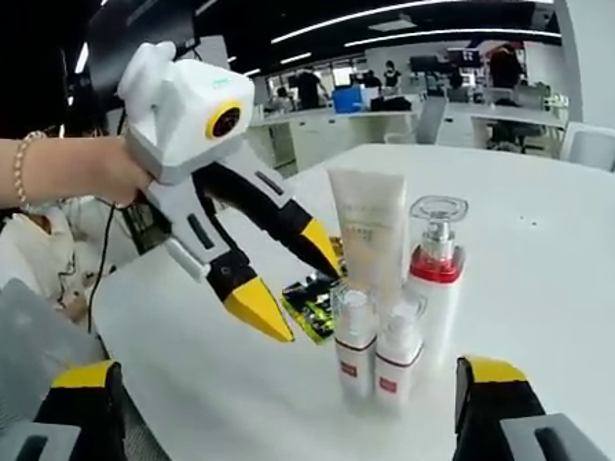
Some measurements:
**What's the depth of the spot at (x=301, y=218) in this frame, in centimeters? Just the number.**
22.2

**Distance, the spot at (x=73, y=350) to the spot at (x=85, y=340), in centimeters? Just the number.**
4.6

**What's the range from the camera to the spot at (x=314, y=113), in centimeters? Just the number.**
320.6

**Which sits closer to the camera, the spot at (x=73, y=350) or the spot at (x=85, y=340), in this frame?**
spot at (x=73, y=350)

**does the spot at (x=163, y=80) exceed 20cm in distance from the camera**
nope

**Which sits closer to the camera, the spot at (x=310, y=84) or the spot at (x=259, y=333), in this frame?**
spot at (x=259, y=333)

